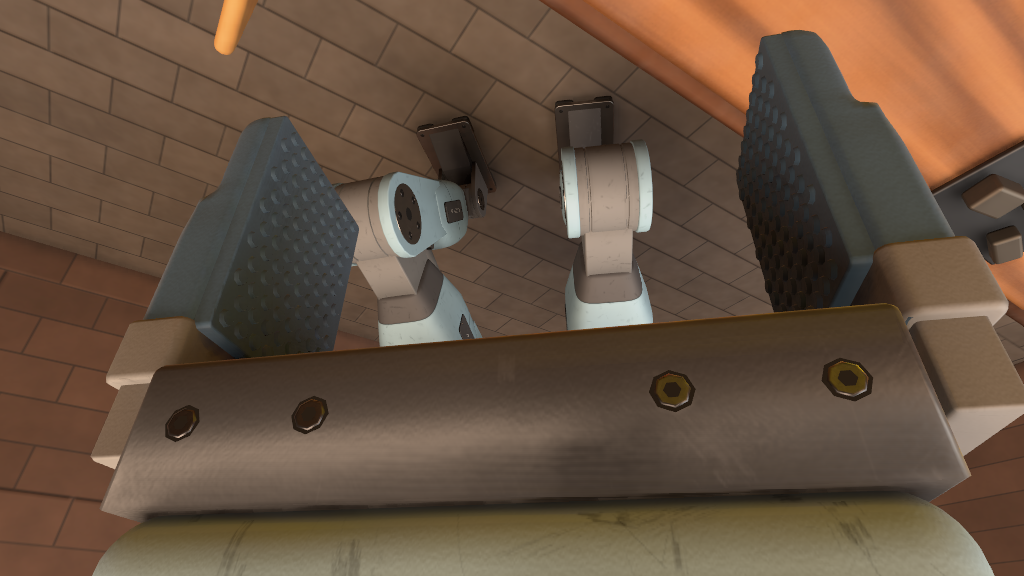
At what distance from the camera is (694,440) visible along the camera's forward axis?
59 millimetres

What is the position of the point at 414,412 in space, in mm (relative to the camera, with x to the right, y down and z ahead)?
(-12, 15, 67)

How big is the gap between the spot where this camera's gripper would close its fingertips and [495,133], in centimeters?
120.4

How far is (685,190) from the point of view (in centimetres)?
143.3

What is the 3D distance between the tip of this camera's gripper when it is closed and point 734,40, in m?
0.249

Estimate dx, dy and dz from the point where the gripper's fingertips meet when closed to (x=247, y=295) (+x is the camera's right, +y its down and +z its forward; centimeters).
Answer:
(-5.0, 3.3, -2.6)

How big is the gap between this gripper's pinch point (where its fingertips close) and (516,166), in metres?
1.271

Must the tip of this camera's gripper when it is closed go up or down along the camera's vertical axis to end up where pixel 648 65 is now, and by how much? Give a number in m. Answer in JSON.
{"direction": "up", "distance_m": 0.125}

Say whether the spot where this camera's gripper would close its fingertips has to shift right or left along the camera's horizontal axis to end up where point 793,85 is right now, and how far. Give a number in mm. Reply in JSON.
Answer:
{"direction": "right", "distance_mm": 44}

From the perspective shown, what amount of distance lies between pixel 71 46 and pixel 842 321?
1.469 metres

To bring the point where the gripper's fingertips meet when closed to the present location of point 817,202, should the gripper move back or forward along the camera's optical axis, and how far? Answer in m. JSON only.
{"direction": "back", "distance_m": 0.043}

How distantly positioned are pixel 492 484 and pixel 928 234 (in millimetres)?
64

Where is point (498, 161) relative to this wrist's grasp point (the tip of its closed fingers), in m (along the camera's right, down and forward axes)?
(-0.035, -0.271, 1.231)

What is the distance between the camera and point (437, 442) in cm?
6.5

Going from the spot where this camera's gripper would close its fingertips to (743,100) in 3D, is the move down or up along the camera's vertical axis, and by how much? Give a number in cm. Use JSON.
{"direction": "up", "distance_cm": 8.4}

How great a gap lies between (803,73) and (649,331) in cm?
6.0

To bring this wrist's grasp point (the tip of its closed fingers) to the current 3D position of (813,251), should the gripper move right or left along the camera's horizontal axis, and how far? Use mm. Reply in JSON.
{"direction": "right", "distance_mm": 43}

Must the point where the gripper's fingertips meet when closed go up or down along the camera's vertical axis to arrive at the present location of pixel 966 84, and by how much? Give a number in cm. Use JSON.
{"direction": "up", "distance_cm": 9.0}

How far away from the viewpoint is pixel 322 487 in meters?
0.064

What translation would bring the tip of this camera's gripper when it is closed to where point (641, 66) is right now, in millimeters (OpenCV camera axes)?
(89, -125, 273)
